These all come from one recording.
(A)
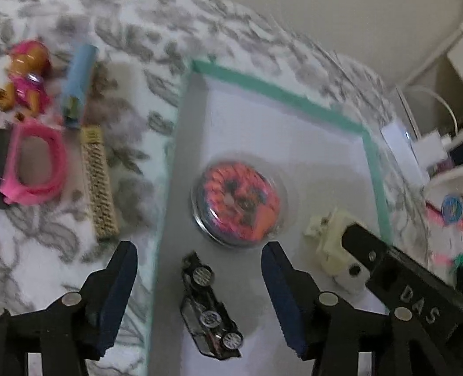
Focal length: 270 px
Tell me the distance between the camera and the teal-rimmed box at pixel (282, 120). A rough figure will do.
approx. 28 cm

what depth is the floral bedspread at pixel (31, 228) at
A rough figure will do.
approx. 14 cm

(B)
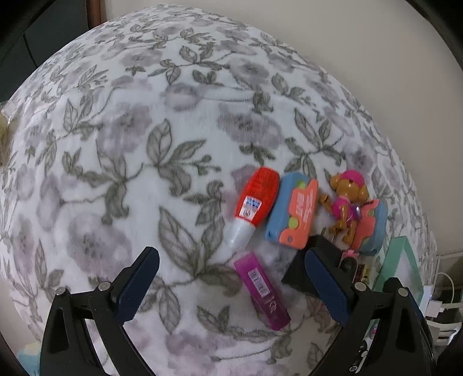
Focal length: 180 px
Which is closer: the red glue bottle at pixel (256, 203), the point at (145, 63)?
the red glue bottle at pixel (256, 203)

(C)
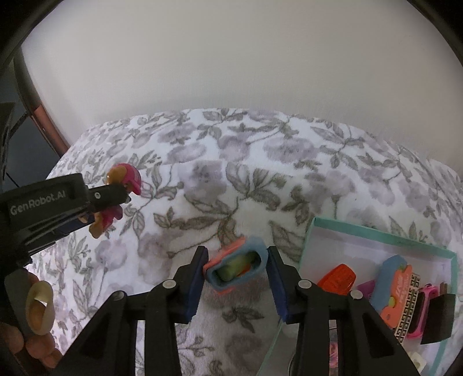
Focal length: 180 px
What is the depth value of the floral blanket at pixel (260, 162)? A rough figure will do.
approx. 23 cm

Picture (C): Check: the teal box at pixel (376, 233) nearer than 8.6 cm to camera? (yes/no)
no

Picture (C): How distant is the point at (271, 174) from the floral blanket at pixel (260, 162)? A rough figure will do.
approx. 4 cm

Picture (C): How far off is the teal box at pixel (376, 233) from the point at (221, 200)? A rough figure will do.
approx. 17 cm

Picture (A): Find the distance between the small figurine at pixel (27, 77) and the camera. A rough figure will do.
approx. 15 cm

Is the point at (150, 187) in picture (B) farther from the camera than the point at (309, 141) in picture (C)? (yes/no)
no

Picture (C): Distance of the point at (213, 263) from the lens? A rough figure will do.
approx. 10 cm

